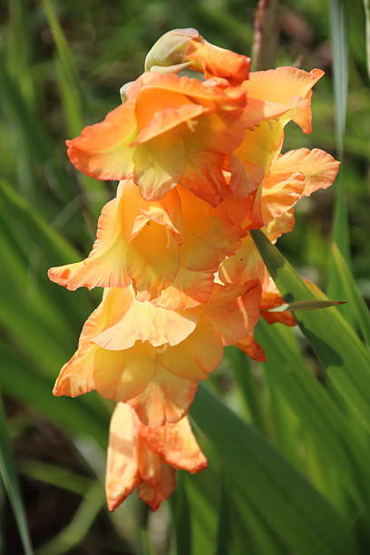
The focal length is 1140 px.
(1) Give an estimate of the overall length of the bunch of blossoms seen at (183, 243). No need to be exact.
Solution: 288 millimeters, roughly.
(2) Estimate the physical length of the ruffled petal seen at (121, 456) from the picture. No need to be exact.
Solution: Probably 78 millimeters.
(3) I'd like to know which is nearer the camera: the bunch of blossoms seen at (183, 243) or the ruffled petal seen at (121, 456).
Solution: The bunch of blossoms is nearer the lens.
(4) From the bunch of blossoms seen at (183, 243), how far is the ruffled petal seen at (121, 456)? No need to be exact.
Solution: That's roughly 213 millimeters.
